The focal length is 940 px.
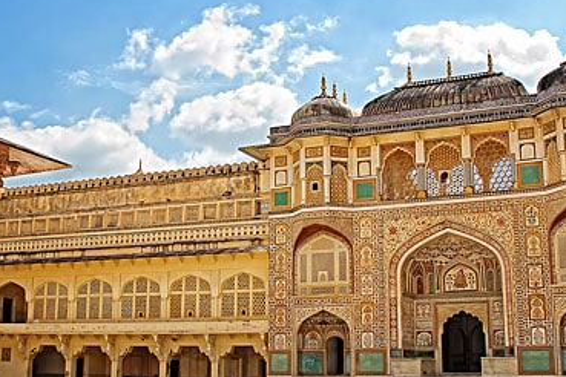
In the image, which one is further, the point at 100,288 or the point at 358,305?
the point at 100,288

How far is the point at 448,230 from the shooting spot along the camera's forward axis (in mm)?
27428

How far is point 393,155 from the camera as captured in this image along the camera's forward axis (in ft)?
94.7

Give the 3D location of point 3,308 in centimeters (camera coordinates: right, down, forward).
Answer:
(-1055, 457, 3513)

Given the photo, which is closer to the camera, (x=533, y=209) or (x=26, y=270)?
(x=533, y=209)

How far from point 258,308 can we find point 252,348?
2392 mm

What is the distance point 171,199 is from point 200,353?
17.9 ft

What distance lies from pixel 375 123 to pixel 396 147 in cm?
99

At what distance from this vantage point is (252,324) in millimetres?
29384

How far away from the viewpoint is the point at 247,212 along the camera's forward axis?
103 feet

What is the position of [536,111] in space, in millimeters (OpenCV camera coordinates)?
(7014, -2166, 26932)

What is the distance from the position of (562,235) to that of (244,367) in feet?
40.0

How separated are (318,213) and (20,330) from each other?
1194cm

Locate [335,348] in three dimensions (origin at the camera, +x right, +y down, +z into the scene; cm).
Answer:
(158, 491, 2933)

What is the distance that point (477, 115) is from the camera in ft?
90.8

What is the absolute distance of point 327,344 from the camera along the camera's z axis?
94.3 ft

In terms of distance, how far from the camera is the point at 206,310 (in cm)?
3100

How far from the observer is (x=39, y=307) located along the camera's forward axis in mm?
33637

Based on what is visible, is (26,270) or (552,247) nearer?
(552,247)

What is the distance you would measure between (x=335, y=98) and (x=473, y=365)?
9.64m

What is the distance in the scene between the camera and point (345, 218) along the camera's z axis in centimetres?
2826
